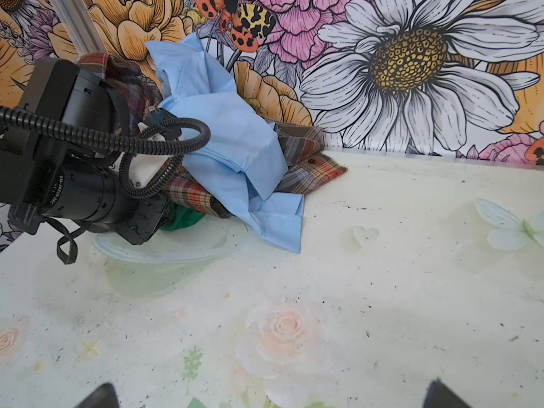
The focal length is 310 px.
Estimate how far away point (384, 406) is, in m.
0.279
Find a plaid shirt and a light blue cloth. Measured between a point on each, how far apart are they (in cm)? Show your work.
Plaid shirt: pixel (313, 169), depth ≈ 50.5 cm
Light blue cloth: pixel (240, 167), depth ≈ 43.2 cm
Offset in the image plane ≈ 11.4 cm
Depth offset = 50.5 − 43.2 = 7.3 cm
Straight-line distance = √(offset in the image plane² + depth offset²) = √(11.4² + 7.3²) = 13.5 cm
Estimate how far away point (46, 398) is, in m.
0.347
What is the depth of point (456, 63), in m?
0.420
